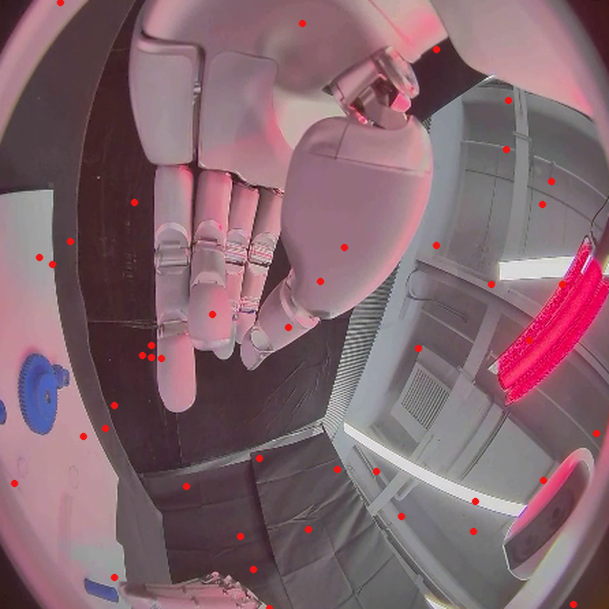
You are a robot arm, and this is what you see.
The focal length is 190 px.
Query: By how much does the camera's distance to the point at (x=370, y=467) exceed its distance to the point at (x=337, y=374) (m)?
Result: Seen from the camera, the point at (x=370, y=467) lies further off than the point at (x=337, y=374) by about 0.69 m.
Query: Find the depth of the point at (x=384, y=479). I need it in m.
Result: The camera depth at the point at (x=384, y=479) is 1.95 m.
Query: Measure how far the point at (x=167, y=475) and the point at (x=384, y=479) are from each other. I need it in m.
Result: The 3D distance between the point at (x=167, y=475) and the point at (x=384, y=479) comes to 2.45 m.
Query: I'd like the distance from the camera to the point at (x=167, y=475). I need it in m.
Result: The distance from the camera to the point at (x=167, y=475) comes out to 0.81 m.
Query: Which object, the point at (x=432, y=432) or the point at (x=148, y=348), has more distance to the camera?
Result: Given the point at (x=432, y=432) and the point at (x=148, y=348), the farther one from the lens is the point at (x=432, y=432).
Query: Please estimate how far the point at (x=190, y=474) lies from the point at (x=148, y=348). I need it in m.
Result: Measured in 3D, the distance from the point at (x=190, y=474) to the point at (x=148, y=348) is 0.79 m.
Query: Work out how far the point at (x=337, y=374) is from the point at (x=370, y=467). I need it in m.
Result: The distance of the point at (x=337, y=374) from the point at (x=370, y=467) is about 1.63 m.
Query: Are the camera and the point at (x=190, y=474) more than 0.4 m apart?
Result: yes
